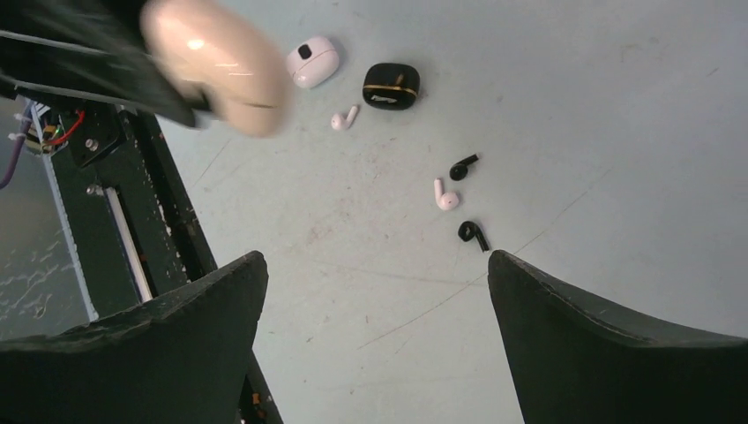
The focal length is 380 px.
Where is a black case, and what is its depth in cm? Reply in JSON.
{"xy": [393, 79], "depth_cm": 35.0}
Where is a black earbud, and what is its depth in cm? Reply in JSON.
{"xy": [458, 171], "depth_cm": 33.0}
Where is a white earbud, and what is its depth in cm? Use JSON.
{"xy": [447, 200], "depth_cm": 32.9}
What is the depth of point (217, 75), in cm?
12.1
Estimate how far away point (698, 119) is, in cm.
30.1
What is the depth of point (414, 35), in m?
0.38
